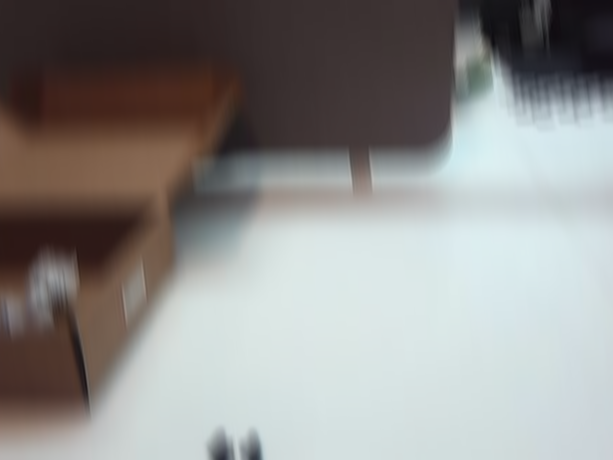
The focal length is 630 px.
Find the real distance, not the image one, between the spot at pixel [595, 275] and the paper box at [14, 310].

44.8 centimetres.

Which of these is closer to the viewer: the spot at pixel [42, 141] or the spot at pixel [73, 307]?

The spot at pixel [73, 307].

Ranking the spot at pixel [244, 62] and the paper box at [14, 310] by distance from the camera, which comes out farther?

The spot at pixel [244, 62].

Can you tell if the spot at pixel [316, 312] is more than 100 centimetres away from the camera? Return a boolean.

False

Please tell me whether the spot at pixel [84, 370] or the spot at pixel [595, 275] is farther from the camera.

The spot at pixel [595, 275].

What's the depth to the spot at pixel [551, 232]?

59.1 centimetres.

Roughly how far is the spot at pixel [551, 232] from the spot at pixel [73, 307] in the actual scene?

42.6 centimetres.

